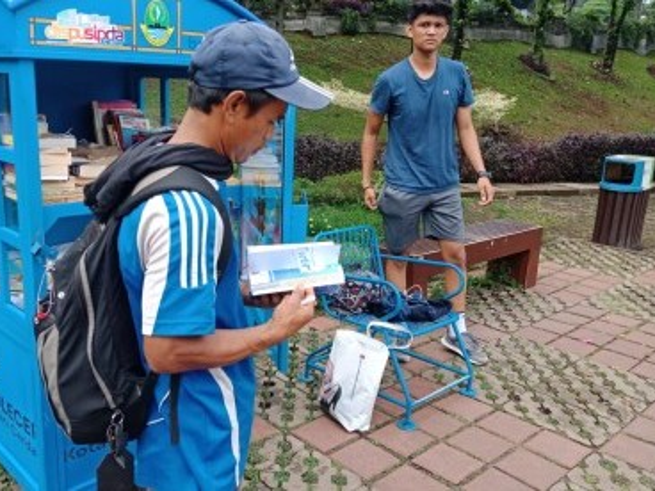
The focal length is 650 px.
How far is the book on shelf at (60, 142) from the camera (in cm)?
236.9
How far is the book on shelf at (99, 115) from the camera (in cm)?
299.7
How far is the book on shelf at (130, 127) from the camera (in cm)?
289.3
